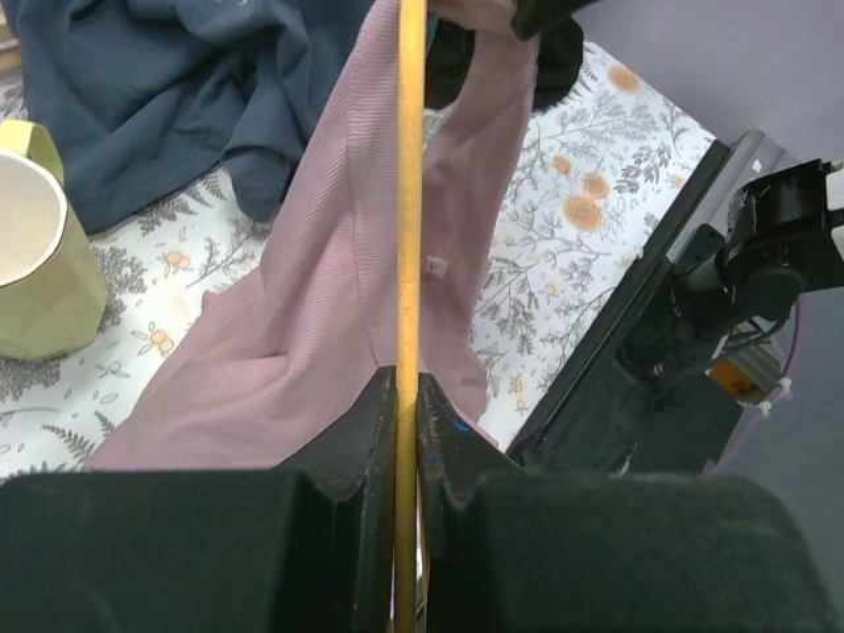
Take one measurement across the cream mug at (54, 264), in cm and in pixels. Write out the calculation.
True size ≈ 12.2 cm
Endpoints: (54, 145), (54, 355)
Apparent size = 355 - 145 = 210 px
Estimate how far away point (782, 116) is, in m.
0.580
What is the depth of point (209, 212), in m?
0.388
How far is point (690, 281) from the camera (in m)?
0.437
